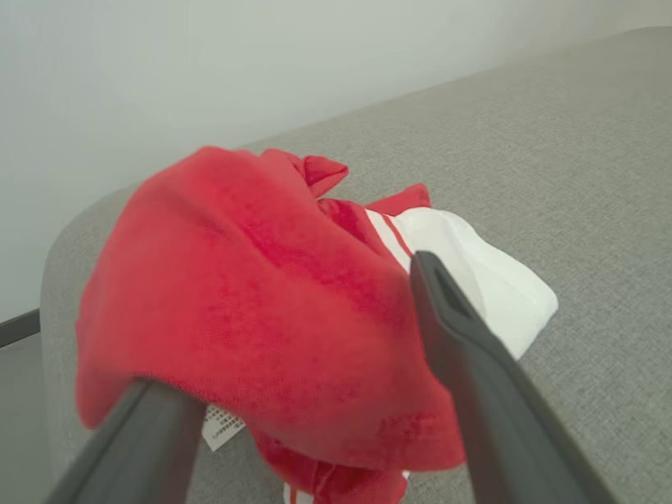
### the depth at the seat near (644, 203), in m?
0.312 m

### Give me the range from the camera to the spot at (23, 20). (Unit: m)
0.454 m

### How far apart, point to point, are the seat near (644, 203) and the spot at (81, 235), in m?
0.442 m

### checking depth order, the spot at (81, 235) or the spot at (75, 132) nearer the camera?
the spot at (81, 235)

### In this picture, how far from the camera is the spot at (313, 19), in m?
0.630 m

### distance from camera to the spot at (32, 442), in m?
0.549 m

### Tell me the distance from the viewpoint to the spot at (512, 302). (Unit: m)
0.225 m

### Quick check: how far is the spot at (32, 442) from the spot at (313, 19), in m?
0.760 m

